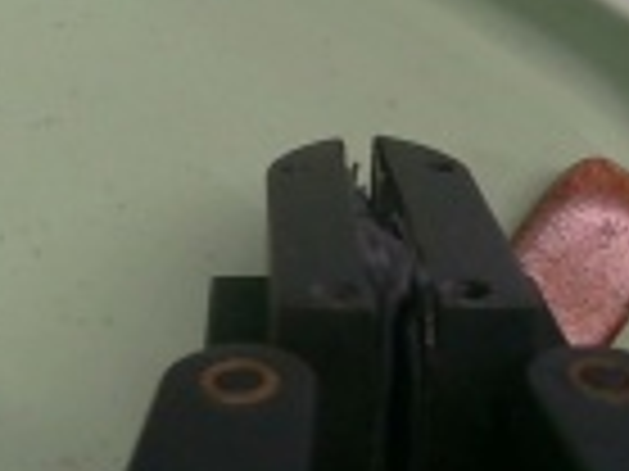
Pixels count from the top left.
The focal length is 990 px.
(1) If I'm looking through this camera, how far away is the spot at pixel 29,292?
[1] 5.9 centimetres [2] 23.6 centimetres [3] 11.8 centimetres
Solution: 3
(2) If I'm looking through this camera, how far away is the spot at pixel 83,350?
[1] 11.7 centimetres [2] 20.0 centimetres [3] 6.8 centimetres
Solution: 1
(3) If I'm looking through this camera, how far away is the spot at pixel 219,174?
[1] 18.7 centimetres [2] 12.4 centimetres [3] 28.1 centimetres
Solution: 2
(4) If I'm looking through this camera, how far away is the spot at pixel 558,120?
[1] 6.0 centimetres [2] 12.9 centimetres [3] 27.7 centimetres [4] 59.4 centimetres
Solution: 2
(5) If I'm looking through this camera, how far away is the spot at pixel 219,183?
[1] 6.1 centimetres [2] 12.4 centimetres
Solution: 2
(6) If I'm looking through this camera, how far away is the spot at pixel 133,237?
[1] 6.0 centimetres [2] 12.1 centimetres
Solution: 2
